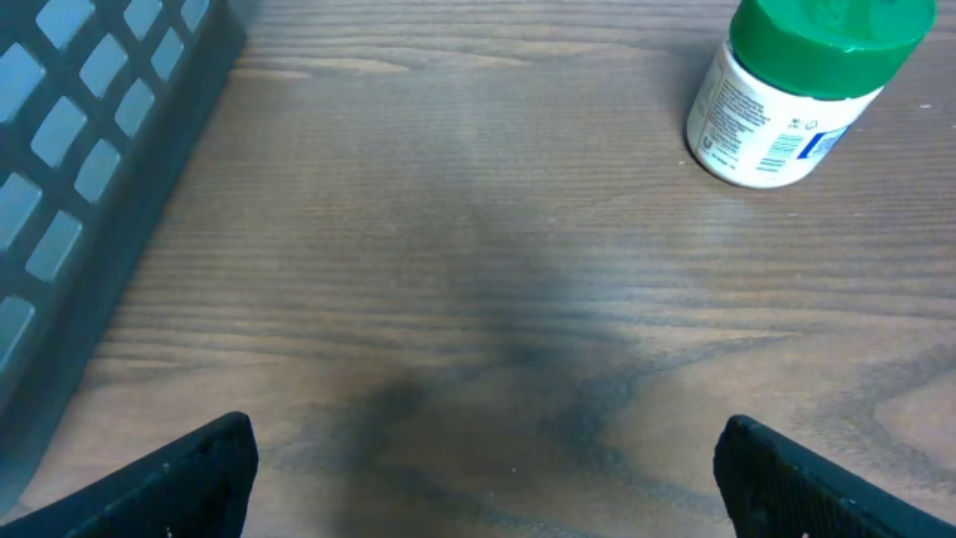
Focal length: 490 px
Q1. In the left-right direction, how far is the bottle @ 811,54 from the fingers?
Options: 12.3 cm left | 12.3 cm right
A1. 12.3 cm right

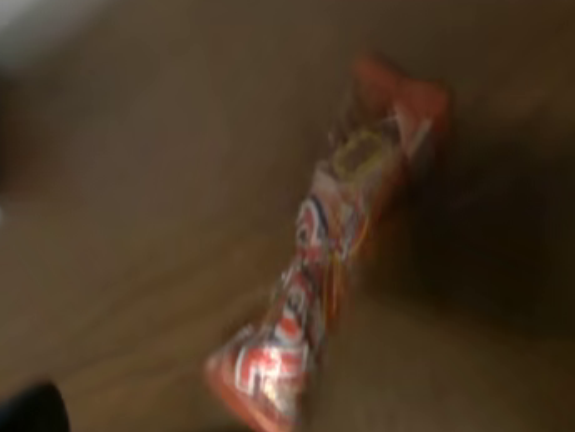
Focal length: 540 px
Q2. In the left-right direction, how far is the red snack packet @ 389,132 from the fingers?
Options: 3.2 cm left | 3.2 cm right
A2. 3.2 cm right

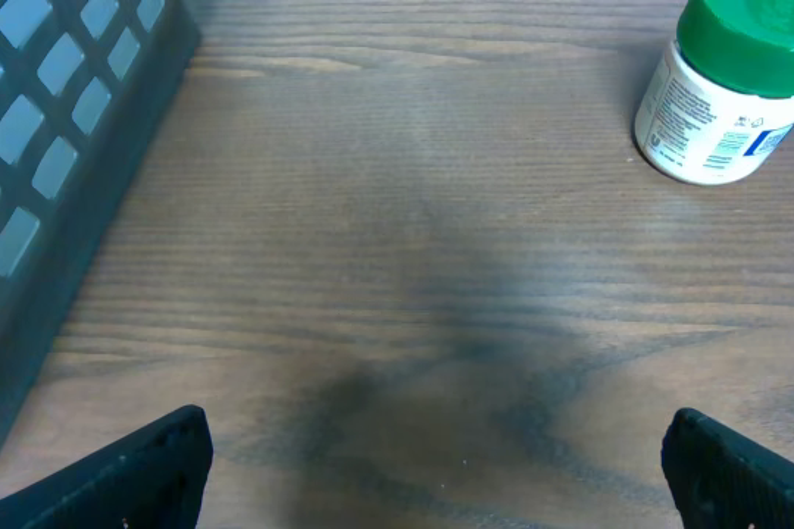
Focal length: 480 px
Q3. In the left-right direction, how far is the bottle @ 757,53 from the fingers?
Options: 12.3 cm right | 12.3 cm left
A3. 12.3 cm right

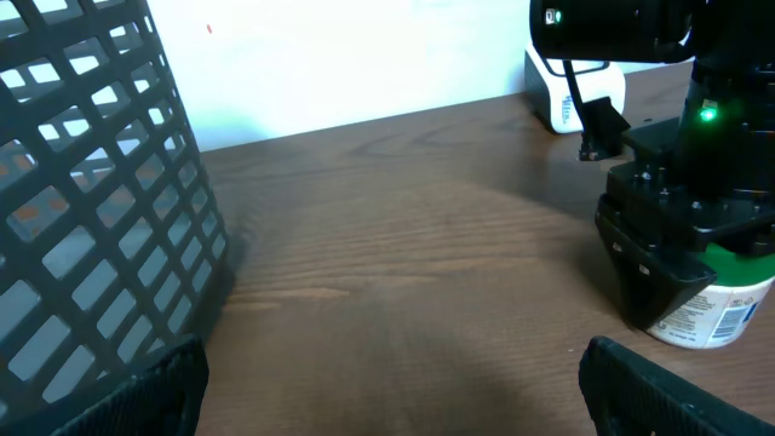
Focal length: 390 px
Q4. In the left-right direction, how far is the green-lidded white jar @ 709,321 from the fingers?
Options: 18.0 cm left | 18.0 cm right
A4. 18.0 cm right

